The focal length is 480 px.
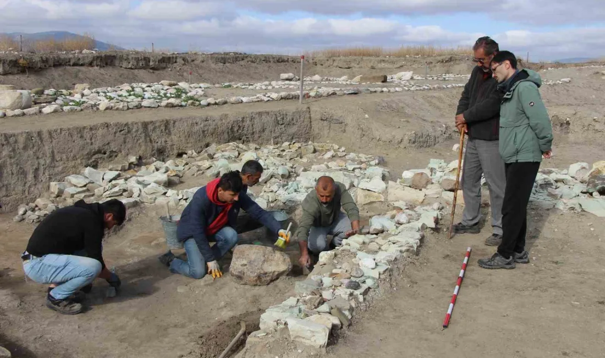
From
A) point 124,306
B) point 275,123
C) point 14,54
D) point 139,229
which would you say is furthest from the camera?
point 14,54

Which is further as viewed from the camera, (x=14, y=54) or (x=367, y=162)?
(x=14, y=54)

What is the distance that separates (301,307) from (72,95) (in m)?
10.0

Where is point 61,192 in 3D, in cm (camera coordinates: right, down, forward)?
(-365, 20, 730)

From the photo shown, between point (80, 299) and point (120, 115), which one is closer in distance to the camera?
point (80, 299)

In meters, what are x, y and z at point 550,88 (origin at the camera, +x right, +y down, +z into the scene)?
(8.40, -3.04, 16.25)

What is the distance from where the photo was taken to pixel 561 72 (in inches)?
763

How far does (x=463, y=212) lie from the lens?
5324 mm

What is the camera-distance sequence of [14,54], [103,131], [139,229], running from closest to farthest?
[139,229], [103,131], [14,54]

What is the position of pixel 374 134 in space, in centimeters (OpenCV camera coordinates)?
(151, -93, 1002)

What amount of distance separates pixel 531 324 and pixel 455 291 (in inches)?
24.0

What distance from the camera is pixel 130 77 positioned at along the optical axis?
1683 centimetres

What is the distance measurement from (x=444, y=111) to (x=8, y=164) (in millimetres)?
9651

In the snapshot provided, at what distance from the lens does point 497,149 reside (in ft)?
15.3

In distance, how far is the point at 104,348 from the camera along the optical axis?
147 inches

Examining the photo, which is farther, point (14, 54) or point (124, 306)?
point (14, 54)

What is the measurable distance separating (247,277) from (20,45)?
17964mm

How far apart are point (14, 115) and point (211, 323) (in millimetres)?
6701

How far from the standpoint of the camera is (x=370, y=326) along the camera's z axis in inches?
138

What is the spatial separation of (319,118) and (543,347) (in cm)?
786

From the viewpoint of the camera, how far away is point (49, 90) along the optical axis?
11.8 m

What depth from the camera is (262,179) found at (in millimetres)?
7730

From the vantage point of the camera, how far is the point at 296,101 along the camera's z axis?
11.6 metres
